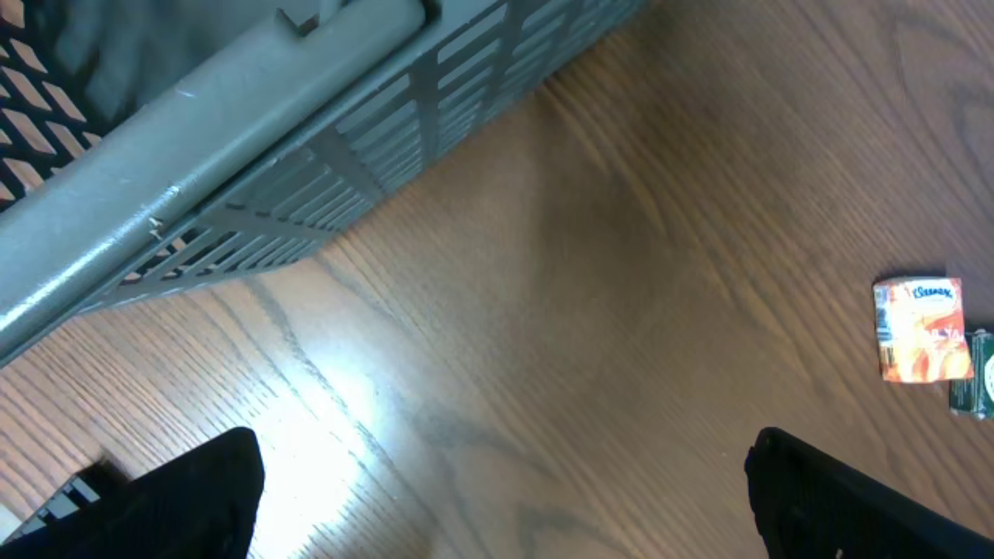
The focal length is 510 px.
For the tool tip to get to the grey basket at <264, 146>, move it five centimetres to the left, five centimetres up and five centimetres forward.
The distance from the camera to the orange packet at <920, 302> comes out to thirty-five centimetres.
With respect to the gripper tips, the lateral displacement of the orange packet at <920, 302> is thirty centimetres to the right.
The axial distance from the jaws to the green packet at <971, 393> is twenty-three centimetres.
